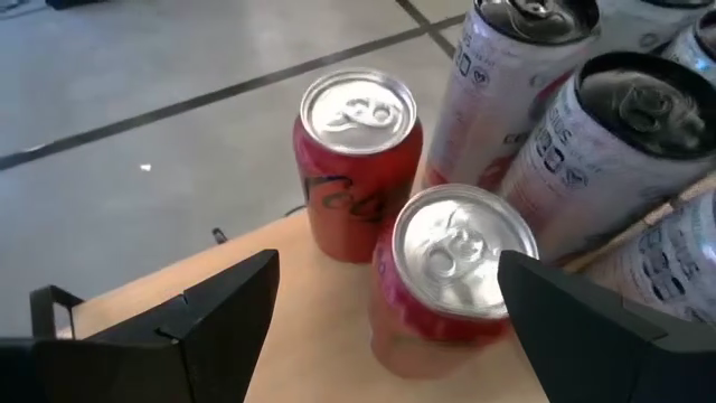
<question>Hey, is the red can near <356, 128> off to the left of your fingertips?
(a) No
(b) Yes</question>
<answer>b</answer>
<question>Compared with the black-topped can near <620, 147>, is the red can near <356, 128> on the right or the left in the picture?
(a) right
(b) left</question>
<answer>b</answer>
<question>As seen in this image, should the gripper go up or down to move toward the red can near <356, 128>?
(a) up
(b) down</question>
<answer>a</answer>
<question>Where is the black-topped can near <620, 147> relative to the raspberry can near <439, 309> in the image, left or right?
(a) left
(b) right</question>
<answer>b</answer>
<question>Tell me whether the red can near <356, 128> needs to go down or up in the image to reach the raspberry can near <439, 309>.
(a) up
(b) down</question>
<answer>b</answer>
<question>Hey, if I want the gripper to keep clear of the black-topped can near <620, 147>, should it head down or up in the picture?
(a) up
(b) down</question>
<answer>b</answer>
